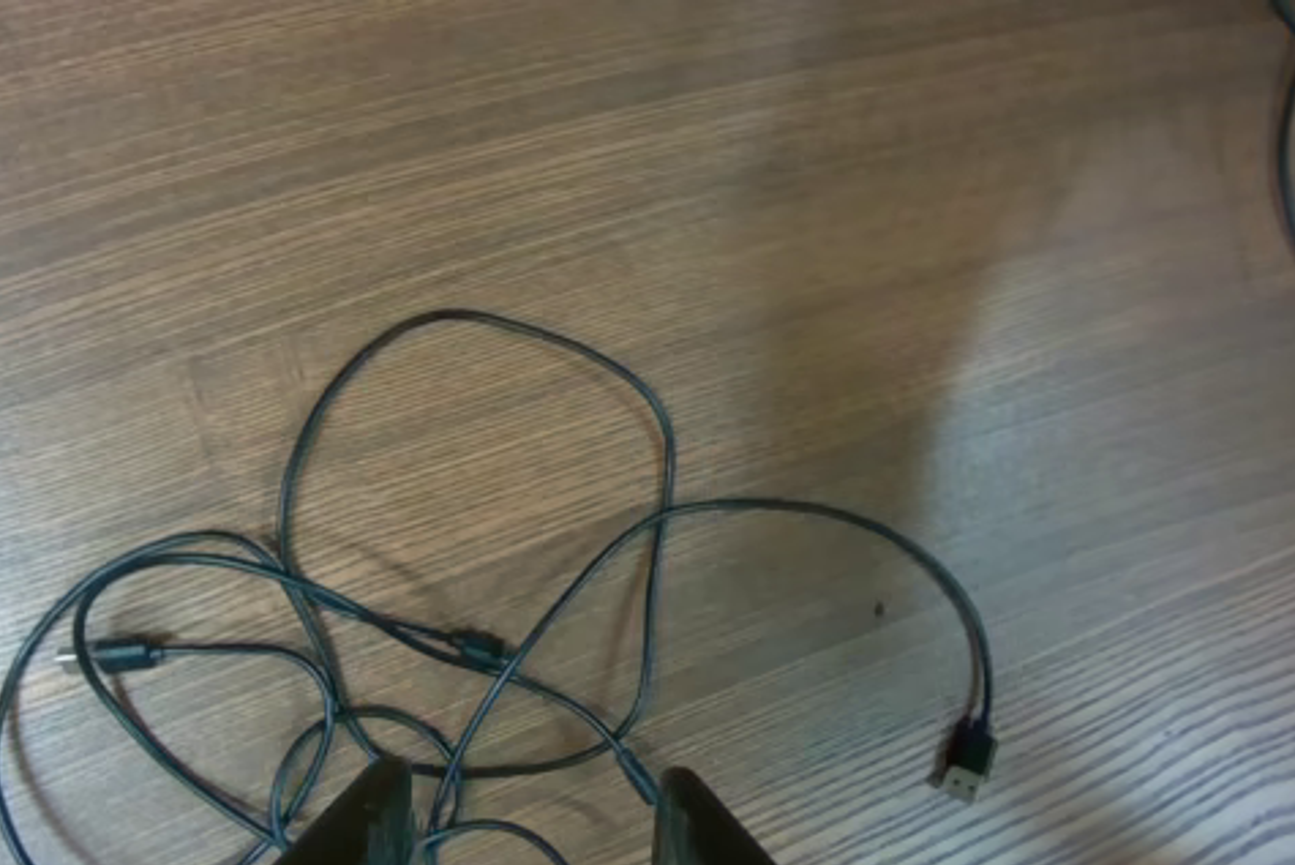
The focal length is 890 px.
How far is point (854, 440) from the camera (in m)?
0.369
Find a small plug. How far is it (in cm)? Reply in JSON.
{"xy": [969, 754], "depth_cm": 36.5}
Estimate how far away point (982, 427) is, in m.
0.384
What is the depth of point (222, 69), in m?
0.317
